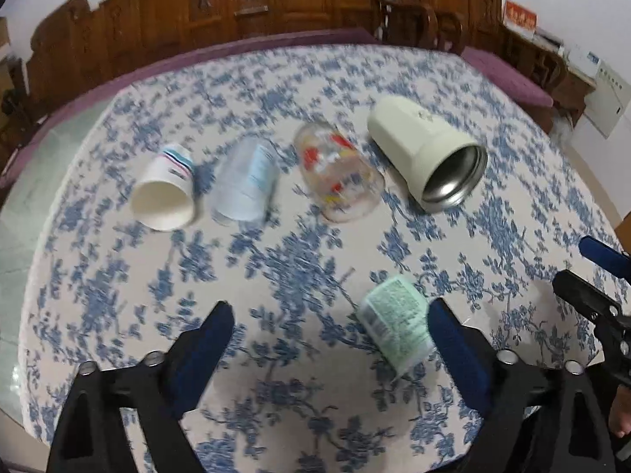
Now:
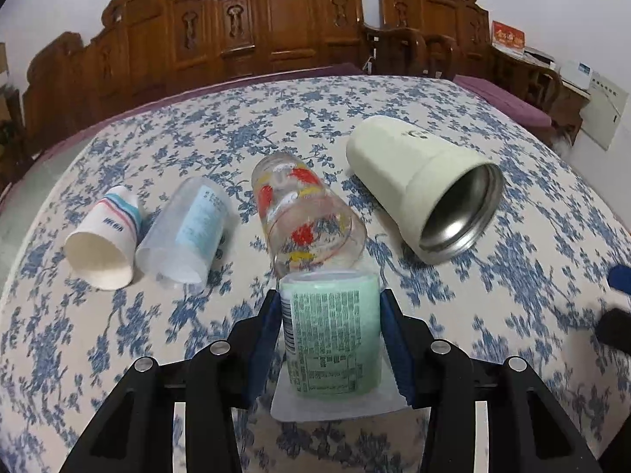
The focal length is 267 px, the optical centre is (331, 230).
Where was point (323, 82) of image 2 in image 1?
[340, 51]
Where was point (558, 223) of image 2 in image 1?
[536, 195]
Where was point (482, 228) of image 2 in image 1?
[469, 190]
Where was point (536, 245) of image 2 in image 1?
[514, 209]
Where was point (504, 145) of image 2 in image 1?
[499, 124]
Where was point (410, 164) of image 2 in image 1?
[418, 139]
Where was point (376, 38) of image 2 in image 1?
[389, 7]
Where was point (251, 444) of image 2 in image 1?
[300, 338]
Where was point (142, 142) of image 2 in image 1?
[172, 101]
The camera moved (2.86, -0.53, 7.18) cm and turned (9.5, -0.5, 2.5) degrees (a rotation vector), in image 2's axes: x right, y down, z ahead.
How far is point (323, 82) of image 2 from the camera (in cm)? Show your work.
Same point in image 1: (340, 51)
Lens distortion: too large to triangulate
Depth ≈ 55.4 cm
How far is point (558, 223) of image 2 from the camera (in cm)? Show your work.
Same point in image 1: (536, 195)
Lens distortion: too large to triangulate
Depth ≈ 24.0 cm
